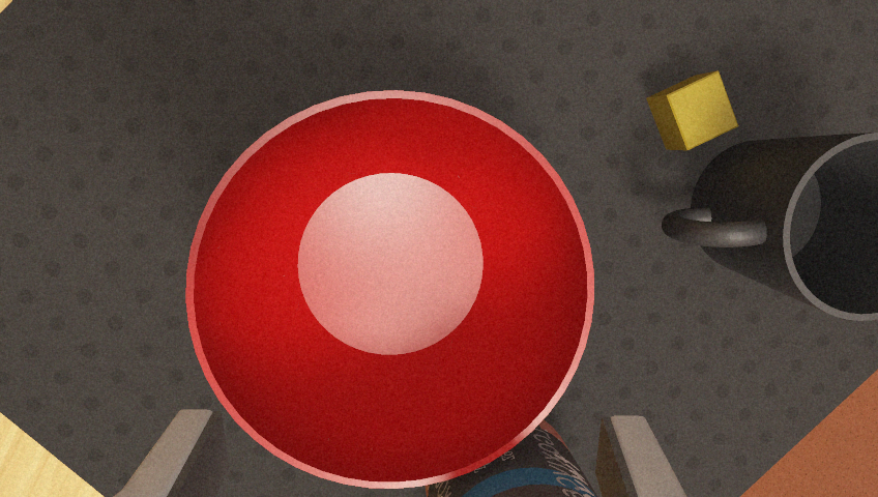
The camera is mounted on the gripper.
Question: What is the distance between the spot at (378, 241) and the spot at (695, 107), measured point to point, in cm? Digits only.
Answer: 15

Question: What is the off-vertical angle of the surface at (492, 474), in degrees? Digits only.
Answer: 0

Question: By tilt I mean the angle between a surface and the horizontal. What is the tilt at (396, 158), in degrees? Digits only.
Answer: 47

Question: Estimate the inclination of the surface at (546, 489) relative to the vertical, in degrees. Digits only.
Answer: 0

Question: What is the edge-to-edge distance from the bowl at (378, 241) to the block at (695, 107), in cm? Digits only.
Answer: 7

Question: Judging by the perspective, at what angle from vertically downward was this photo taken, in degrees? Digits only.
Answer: 11

